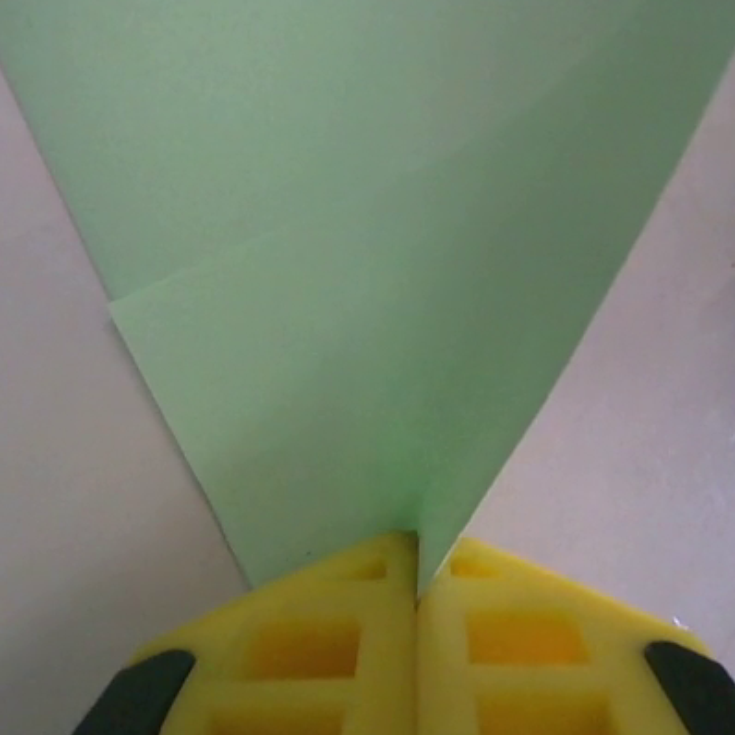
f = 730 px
How far away does the sheet seen at column 370, row 191 sit from the point where this was shot? Roughly is fine.
4 inches
Point the gripper at the sheet seen at column 370, row 191: going by the camera picture, up or down?
up
